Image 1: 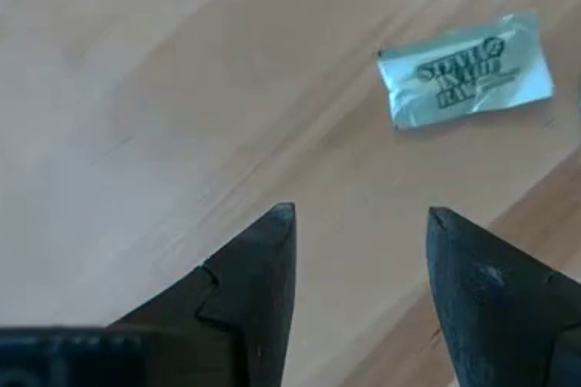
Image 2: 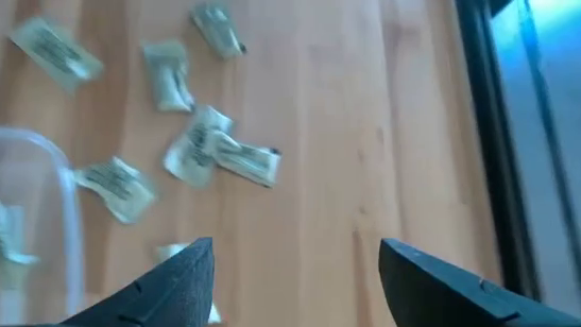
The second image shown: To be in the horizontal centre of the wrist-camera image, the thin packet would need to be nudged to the right.
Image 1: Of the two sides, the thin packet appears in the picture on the right.
